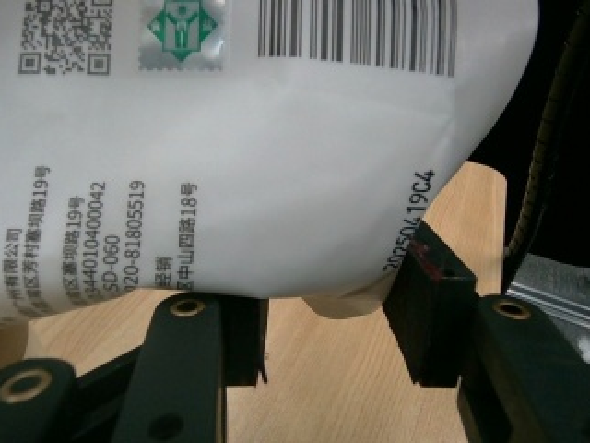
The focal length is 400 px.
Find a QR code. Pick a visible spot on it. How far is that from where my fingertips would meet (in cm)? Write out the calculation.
Where the fingertips would meet: pixel (320, 248), depth ~ 11.4 cm
QR code: pixel (67, 24), depth ~ 5.8 cm
Ahead = object depth - fingertip depth = 5.8 - 11.4 = -5.6 cm
Right of the fingertips ~ -4.2 cm
Down from the fingertips ~ -3.6 cm
Total distance = sqrt(ahead**2 + right**2 + down**2) = sqrt((-5.6)**2 + (-4.2)**2 + (-3.6)**2) = 7.9 cm
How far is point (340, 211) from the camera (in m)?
0.062
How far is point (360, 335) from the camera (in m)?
0.211
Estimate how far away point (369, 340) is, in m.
0.209
